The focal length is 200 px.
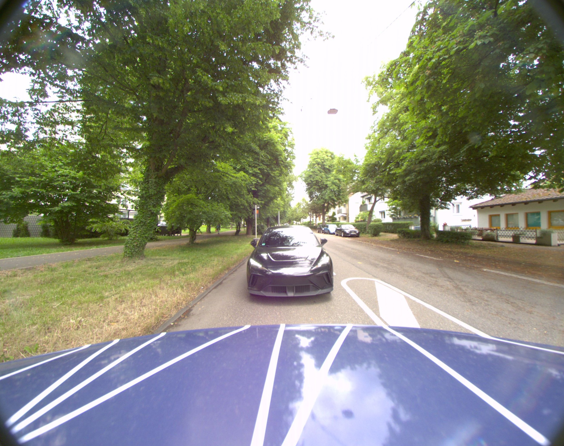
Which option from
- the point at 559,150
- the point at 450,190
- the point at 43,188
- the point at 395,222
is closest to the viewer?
the point at 559,150

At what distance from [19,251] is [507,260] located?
2205 centimetres

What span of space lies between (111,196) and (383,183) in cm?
2010

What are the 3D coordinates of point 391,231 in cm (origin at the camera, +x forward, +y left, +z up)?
(2481, -1376, -106)

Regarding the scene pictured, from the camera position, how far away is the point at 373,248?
1246 cm

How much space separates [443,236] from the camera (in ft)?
39.2

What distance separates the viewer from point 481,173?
37.5 ft

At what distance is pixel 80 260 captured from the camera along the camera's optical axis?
8.05 meters

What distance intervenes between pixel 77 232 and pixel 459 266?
21.5 meters

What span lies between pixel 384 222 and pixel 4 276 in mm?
29549

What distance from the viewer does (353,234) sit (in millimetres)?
20965

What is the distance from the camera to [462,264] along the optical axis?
741 cm

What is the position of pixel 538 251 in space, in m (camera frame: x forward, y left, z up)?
(9.81, -12.80, -1.40)

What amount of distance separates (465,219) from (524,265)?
1734 centimetres

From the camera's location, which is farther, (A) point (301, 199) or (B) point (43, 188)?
(A) point (301, 199)

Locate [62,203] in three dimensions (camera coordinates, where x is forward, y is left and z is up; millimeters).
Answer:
(12771, 13955, 1225)

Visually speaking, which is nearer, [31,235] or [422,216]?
[422,216]

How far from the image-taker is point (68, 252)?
9.78 m

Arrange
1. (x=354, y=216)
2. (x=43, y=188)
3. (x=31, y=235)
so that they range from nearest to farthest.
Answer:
1. (x=43, y=188)
2. (x=31, y=235)
3. (x=354, y=216)

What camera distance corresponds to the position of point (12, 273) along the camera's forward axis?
18.9 ft

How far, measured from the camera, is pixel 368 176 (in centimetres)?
1609

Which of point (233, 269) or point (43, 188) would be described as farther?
point (43, 188)

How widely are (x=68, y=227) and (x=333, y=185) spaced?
107 ft
